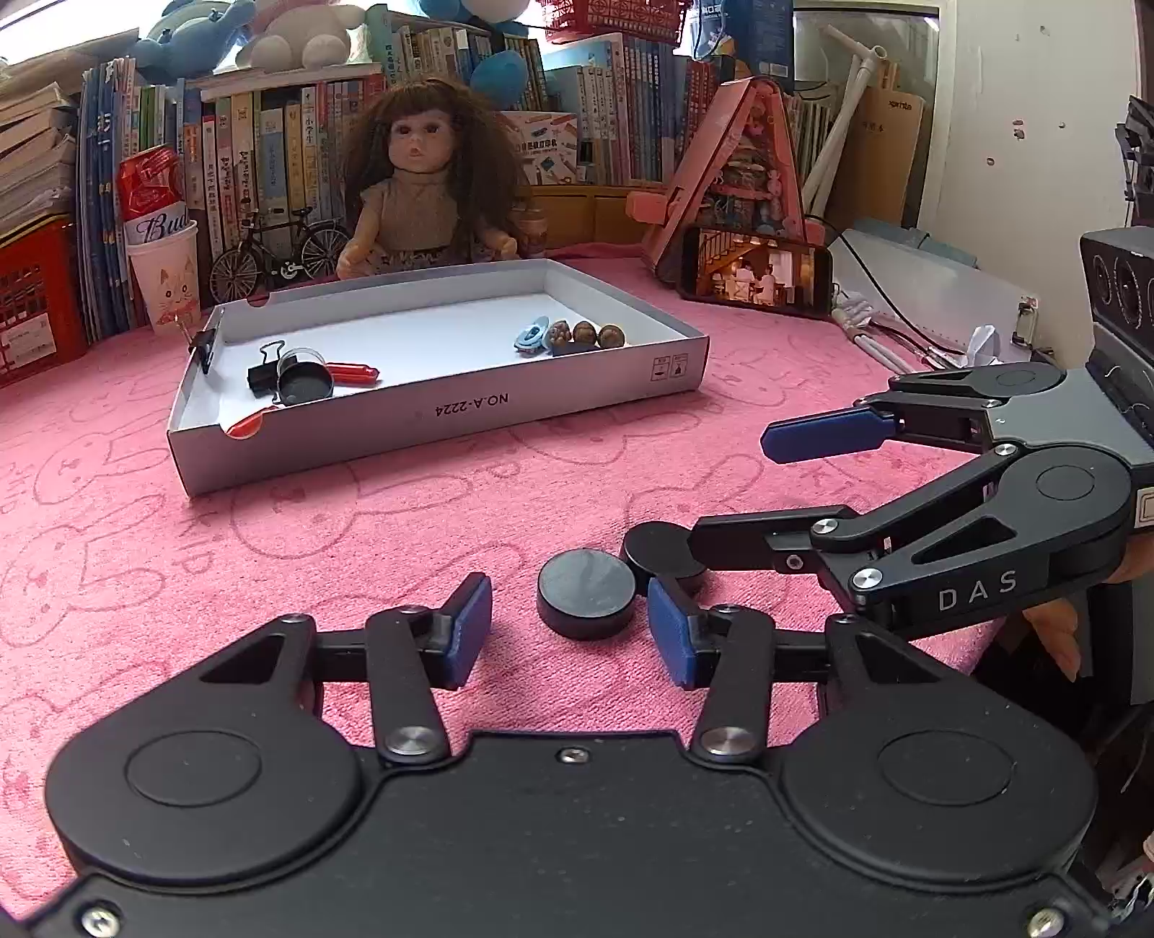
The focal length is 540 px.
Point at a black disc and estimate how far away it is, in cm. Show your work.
Location: (583, 587)
Endpoints: (536, 594), (634, 594)
Span in the image = 634 - 536 = 98 px
Physical span: about 3.1 cm
Distance = focal length * physical span / span in the image = 540 * 3.1 / 98 = 17.1 cm
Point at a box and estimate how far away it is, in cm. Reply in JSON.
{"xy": [438, 333], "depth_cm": 38.5}
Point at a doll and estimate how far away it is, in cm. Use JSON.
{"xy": [430, 161], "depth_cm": 44.7}
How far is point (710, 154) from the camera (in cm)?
47.1
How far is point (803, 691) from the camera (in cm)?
14.6
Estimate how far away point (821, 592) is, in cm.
18.9
